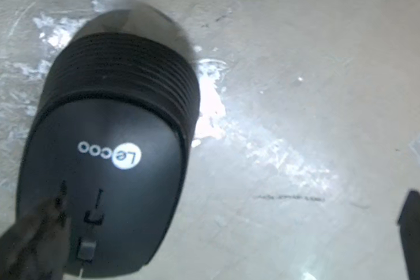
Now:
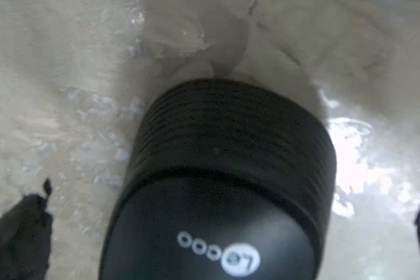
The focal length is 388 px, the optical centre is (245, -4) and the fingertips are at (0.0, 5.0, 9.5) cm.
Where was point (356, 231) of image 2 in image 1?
[223, 146]
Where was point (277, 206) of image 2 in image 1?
[151, 113]
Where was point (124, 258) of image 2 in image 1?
[36, 173]
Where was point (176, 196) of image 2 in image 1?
[76, 115]
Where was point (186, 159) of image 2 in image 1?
[82, 86]
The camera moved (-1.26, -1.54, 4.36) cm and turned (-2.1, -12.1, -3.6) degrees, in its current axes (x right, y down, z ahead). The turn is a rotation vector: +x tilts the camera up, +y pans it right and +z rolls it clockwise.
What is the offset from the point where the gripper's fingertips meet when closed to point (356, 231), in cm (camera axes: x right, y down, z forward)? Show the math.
Match in image 1: (223, 146)
Lens distortion: small
Without the rotation = (223, 146) rotated by (2.1, 12.1, 3.6) degrees = (296, 132)
Disparity in y = 132 - 231 = -99 px
Pixels from centre = 132 - (-4) = 136 px
Depth = (focal length · move down - pixels from centre · move ahead) / disparity = (388 · (-1.54) - 136 · 4.36) / (-99) = (-597.52 - 592.96) / (-99) = -1190.48 / (-99) = 12.0 cm
Right of the camera ≈ 3.5 cm
Down from the camera ≈ 6.8 cm
Offset = (right, down, depth) - fingertips = (3.5, 6.8, 12.0) - (0.0, 5.0, 9.5) = (3.5, 1.8, 2.5) cm
Is that point where the fingertips would close? no
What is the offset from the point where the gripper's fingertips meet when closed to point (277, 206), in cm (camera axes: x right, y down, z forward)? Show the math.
Match in image 1: (151, 113)
Lens distortion: small
Without the rotation = (151, 113) rotated by (2.1, 12.1, 3.6) degrees = (229, 91)
Disparity in y = 91 - 206 = -115 px
Pixels from centre = 91 - (-4) = 95 px
Depth = (focal length · move down - pixels from centre · move ahead) / disparity = (388 · (-1.54) - 95 · 4.36) / (-115) = (-597.52 - 414.2) / (-115) = -1011.72 / (-115) = 8.8 cm
Right of the camera ≈ 0.7 cm
Down from the camera ≈ 4.5 cm
Offset = (right, down, depth) - fingertips = (0.7, 4.5, 8.8) - (0.0, 5.0, 9.5) = (0.7, -0.5, -0.7) cm
Is that point where the fingertips would close? yes
